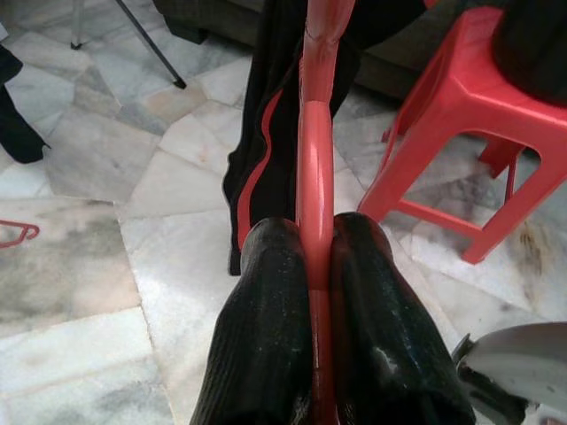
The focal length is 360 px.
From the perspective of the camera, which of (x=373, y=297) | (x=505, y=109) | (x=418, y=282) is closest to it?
(x=373, y=297)

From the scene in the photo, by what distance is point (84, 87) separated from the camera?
1056 mm

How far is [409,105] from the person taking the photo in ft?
2.986

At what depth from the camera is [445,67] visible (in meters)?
0.661

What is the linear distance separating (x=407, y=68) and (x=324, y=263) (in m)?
0.984

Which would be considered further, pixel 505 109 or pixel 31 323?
pixel 31 323

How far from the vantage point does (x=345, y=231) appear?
8.1 cm

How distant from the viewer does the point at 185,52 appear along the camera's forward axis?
114.0cm

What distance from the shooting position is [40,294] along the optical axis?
2.563 feet

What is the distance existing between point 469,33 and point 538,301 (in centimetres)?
64.0

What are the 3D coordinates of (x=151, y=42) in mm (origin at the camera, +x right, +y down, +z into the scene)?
(-363, -454, 969)

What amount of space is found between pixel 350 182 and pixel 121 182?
582 mm

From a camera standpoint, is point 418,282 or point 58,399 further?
point 418,282

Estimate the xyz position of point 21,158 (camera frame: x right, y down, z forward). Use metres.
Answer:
(-0.637, -0.128, 0.868)

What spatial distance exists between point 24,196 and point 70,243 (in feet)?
0.623

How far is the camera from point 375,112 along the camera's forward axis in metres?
1.078

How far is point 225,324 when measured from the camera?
6.4 centimetres
